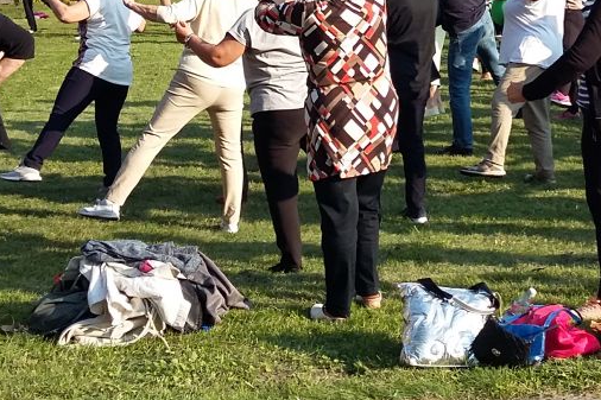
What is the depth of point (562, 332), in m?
5.25
